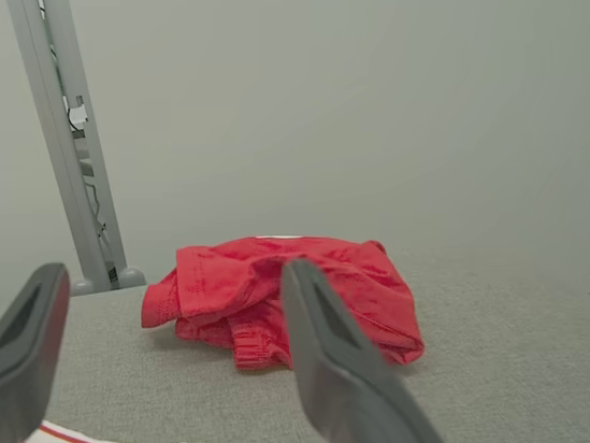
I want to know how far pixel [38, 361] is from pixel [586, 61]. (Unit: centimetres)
89 cm
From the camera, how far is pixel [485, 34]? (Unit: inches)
30 in
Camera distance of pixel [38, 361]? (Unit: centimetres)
8 cm
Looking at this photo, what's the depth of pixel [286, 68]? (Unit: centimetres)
72 cm
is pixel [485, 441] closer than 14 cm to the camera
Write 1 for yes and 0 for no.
0
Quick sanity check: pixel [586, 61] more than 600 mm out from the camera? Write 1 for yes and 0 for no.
1
